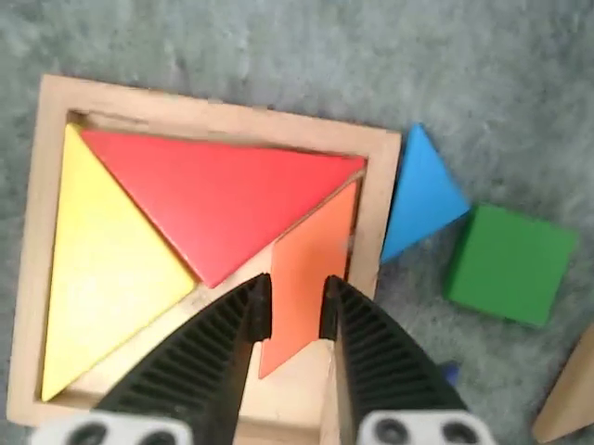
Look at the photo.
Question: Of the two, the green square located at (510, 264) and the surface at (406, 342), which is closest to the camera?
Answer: the surface at (406, 342)

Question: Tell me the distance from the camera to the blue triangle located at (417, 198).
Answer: Roughly 142 millimeters from the viewpoint.

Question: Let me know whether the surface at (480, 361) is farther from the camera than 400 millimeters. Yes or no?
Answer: No

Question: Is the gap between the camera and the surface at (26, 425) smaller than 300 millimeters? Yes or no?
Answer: Yes

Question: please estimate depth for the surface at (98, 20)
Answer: Approximately 149 millimeters.

